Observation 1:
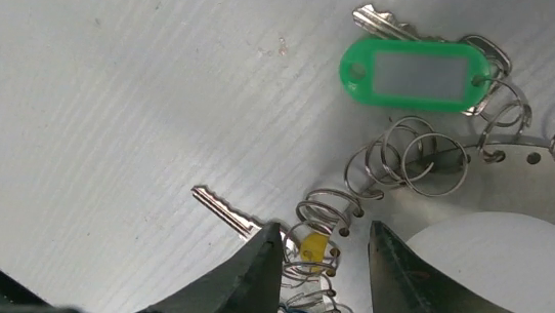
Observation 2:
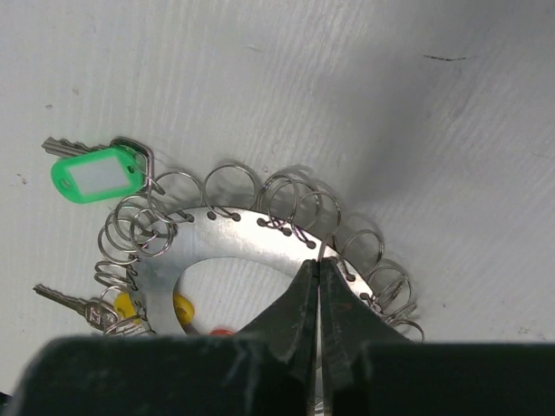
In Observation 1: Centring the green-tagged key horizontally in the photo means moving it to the left.
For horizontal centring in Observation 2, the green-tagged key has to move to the right.
